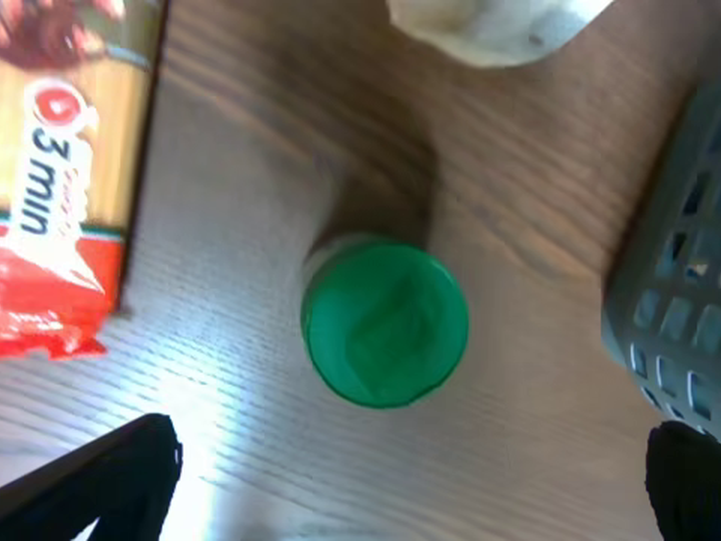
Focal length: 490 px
If someone behind the camera can't find the green-lidded jar, should I say check to the right or left of the long red pasta packet seen at 39,62? right
If I tell a helper to swap the green-lidded jar with the long red pasta packet seen at 39,62, in which direction would they carry the green-lidded jar across the image, left or right? left
Rotating the picture 90 degrees counterclockwise, which would sit farther right, the green-lidded jar or the long red pasta packet seen at 39,62? the green-lidded jar
